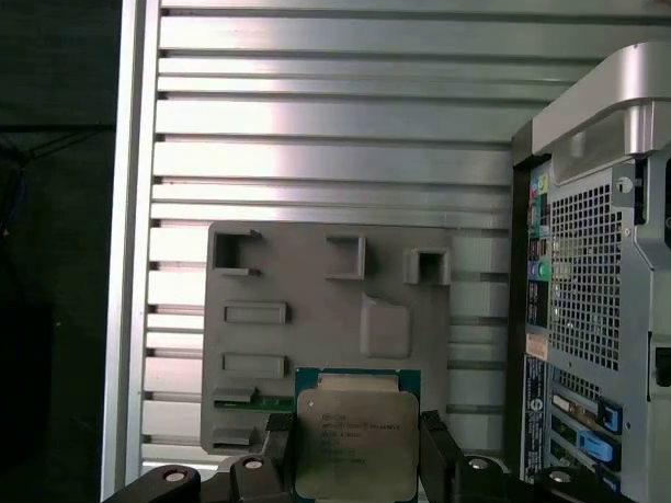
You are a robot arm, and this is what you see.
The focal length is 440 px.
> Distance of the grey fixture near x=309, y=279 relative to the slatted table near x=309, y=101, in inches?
6.5
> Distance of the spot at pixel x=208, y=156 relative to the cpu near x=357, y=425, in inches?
12.6
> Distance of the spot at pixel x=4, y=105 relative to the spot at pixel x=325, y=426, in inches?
63.3
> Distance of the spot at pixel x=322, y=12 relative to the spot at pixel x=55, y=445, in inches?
54.7
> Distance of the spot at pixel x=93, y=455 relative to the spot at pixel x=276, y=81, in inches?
50.5
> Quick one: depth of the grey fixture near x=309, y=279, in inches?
15.4
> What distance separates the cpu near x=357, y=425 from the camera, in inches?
5.9
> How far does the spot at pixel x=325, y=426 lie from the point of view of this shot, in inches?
5.9
